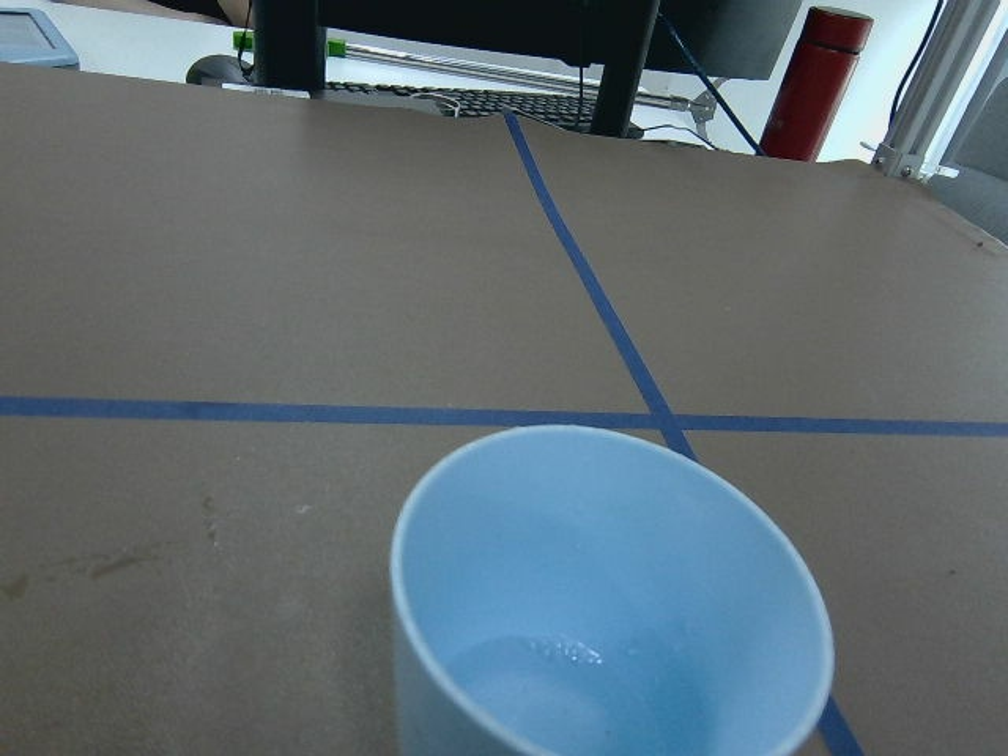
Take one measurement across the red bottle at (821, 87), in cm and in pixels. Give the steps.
Physical size ~ 6.1 cm
Edge pixels: (786, 74), (843, 95)
Size in pixels = sqrt((843 - 786)**2 + (95 - 74)**2) = 61 px
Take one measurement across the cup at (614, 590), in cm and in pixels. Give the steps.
Physical size ~ 7.5 cm
Edge pixels: (391, 590), (818, 590)
Size in pixels = 818 - 391 = 427 px
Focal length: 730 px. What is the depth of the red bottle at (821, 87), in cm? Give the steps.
Depth = focal length * physical size / size in pixels = 730 * 6.1 / 61 = 73.0 cm
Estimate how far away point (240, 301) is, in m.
0.327
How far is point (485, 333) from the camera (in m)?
0.342
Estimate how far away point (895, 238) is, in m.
0.553
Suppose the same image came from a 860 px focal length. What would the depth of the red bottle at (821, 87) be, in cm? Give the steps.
Depth = focal length * physical size / size in pixels = 860 * 6.1 / 61 = 86.0 cm
